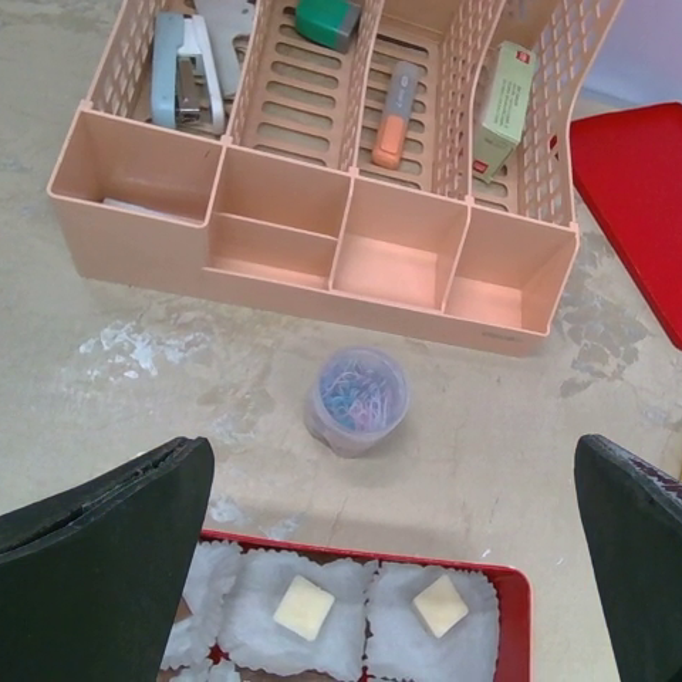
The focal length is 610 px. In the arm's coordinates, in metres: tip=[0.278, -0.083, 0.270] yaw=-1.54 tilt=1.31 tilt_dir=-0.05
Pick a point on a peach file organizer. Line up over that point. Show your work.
Peach file organizer: at (407, 249)
Going straight down, the gripper lands at: (281, 568)
Offset right in the image ~ 0.067 m
Offset up in the image ~ 0.226 m
Image right, in the arm's axes = (cos(yaw), sin(yaw)) = (cos(-1.54), sin(-1.54)) = (0.031, -1.000)
Image up, in the arm's axes = (-sin(yaw), cos(yaw)) = (1.000, 0.031)
Move = offset right * image right + offset up * image up = 0.067 * (0.031, -1.000) + 0.226 * (1.000, 0.031) = (0.228, -0.060) m
New position = tip + move = (0.278, -0.083) + (0.228, -0.060) = (0.506, -0.143) m
Distance to move = sqrt(0.228**2 + (-0.060)**2) = 0.236 m
Lined up before the move (within 0.02 m)? 0.236 >= 0.02, so no
